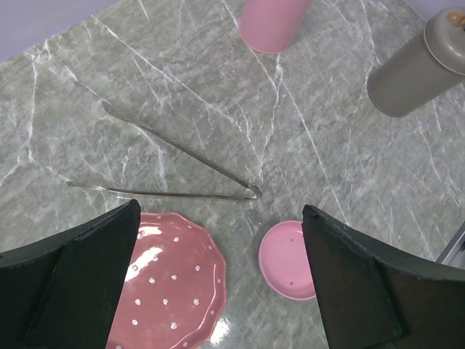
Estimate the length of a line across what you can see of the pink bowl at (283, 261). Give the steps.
Real size: about 10.4 cm
Opposite edges: (276, 224), (291, 298)
Size in the image = sqrt((291 - 276)^2 + (298 - 224)^2) = 76 px
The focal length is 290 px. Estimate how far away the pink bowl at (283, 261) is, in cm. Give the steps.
Depth = focal length * real size / size in the image = 290 * 10.4 / 76 = 39.7 cm
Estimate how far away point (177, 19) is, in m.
0.506
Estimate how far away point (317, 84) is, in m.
0.526
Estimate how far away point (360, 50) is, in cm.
56.6
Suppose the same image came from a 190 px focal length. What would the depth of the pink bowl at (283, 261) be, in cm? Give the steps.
Depth = focal length * real size / size in the image = 190 * 10.4 / 76 = 26.0 cm
